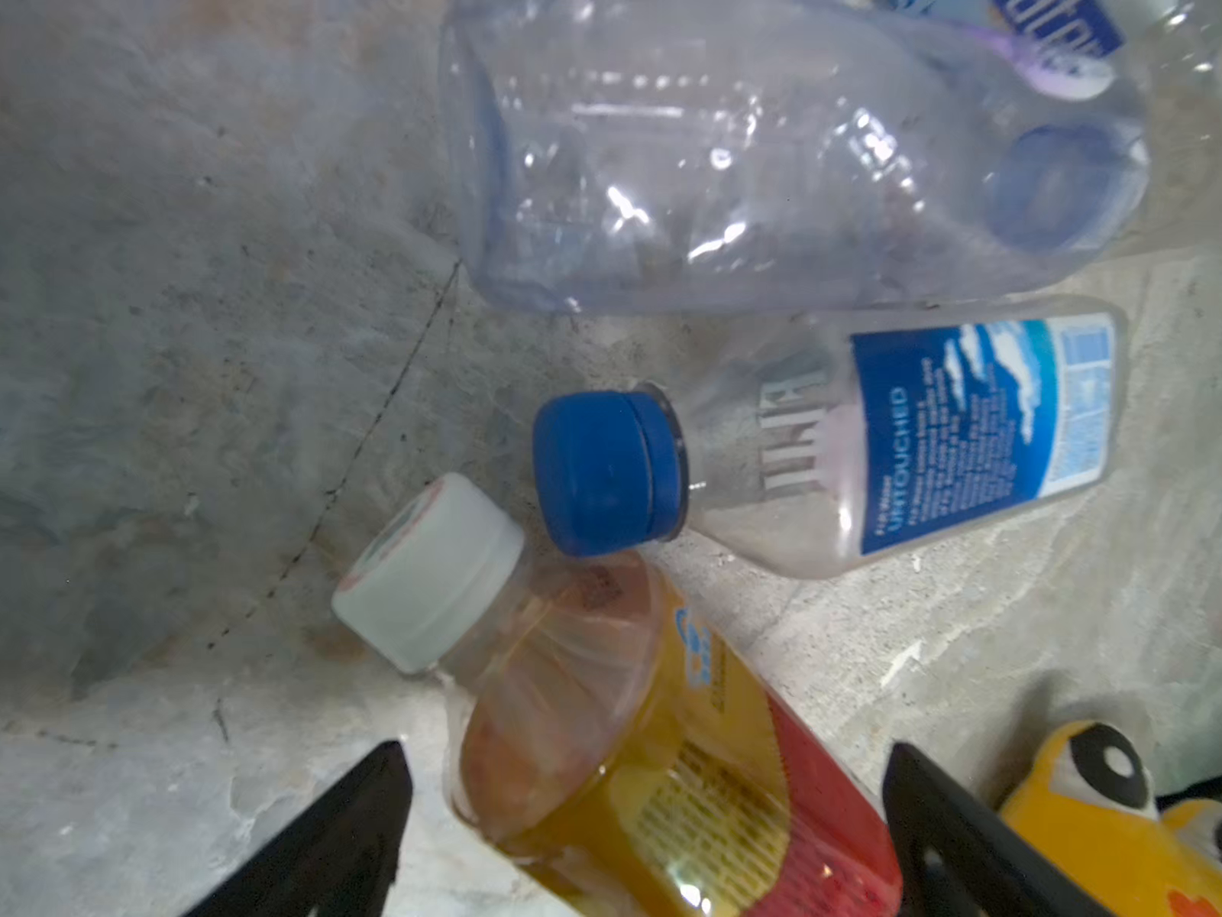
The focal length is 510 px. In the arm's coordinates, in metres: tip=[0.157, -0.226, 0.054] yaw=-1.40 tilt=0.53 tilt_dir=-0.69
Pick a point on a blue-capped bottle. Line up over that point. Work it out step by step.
Blue-capped bottle: at (868, 428)
Where the gripper would land: (641, 769)
Error right in the image ≈ 0.041 m
Error up in the image ≈ 0.058 m
Image right, in the arm's axes = (cos(yaw), sin(yaw)) = (cos(-1.40), sin(-1.40)) = (0.170, -0.985)
Image up, in the arm's axes = (-sin(yaw), cos(yaw)) = (0.985, 0.170)
Move = error right × image right + error up × image up = 0.041 × (0.170, -0.985) + 0.058 × (0.985, 0.170) = (0.064, -0.031) m
Goal = tip + move = (0.157, -0.226) + (0.064, -0.031) = (0.221, -0.257) m
Distance to move = √(0.064² + (-0.031)²) = 0.071 m
Lined up before moving (within 0.02 m)? 0.071 ≥ 0.02, so no
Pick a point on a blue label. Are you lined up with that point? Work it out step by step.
Blue label: at (985, 403)
Where the gripper would land: (641, 769)
Error right in the image ≈ 0.074 m
Error up in the image ≈ 0.061 m
Image right, in the arm's axes = (cos(yaw), sin(yaw)) = (cos(-1.40), sin(-1.40)) = (0.170, -0.985)
Image up, in the arm's axes = (-sin(yaw), cos(yaw)) = (0.985, 0.170)
Move = error right × image right + error up × image up = 0.074 × (0.170, -0.985) + 0.061 × (0.985, 0.170) = (0.073, -0.063) m
Goal = tip + move = (0.157, -0.226) + (0.073, -0.063) = (0.230, -0.289) m
Distance to move = √(0.073² + (-0.063)²) = 0.096 m
Lined up (within 0.02 m)? 0.096 ≥ 0.02, so no
